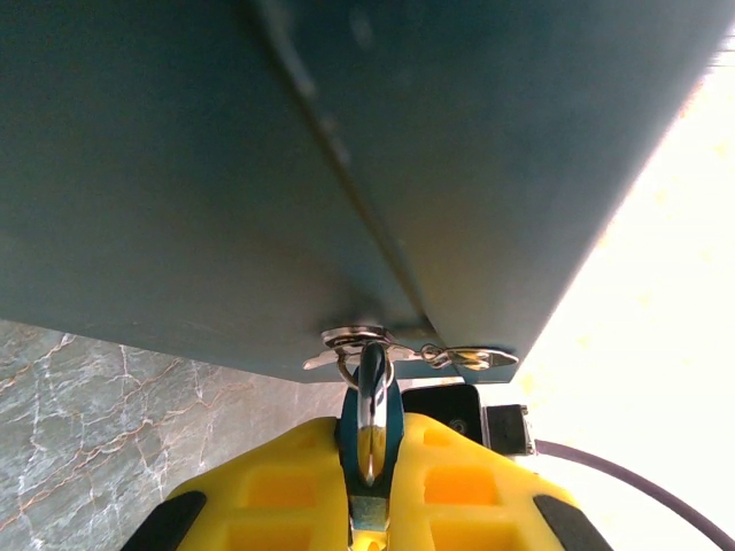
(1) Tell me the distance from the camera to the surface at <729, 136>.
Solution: 23.2 inches
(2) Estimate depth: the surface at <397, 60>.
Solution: 1.3 inches
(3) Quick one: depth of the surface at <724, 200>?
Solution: 22.8 inches
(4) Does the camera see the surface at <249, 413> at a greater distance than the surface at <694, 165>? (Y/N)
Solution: N
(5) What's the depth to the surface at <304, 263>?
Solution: 2.4 inches
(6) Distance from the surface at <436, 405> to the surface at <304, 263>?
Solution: 7.1 inches
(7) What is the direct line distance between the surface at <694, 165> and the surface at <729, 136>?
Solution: 2.2 inches
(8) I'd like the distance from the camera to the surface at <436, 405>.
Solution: 8.7 inches
